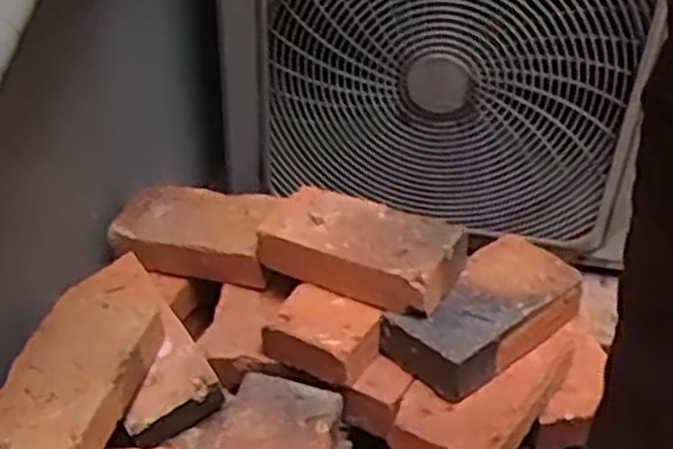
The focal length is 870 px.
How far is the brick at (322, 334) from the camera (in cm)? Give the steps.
Edges: (274, 315), (376, 356)
Physical span ≈ 10.6 cm
Apparent span = √((376 - 274)² + (356 - 315)²) = 110 px
Distance = focal length · physical span / apparent span = 870 · 10.6 / 110 = 83.8 cm
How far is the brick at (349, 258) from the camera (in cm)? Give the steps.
Edges: (260, 224), (457, 278)
Physical span ≈ 20.2 cm
Apparent span = √((457 - 260)² + (278 - 224)²) = 204 px
Distance = focal length · physical span / apparent span = 870 · 20.2 / 204 = 86.1 cm
